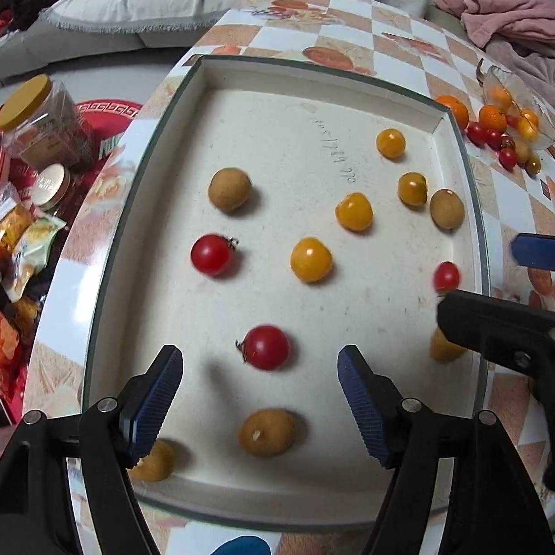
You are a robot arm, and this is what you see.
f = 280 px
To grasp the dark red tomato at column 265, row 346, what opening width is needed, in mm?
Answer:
About 22 mm.
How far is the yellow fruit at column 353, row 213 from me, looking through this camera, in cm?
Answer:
Roughly 14.7 cm.
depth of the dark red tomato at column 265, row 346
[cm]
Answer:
It's roughly 12.5 cm from the lens.
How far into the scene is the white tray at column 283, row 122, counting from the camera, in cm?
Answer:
Roughly 18.3 cm from the viewpoint.
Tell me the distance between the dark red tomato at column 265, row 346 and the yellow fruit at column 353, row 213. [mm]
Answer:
Approximately 86 mm.
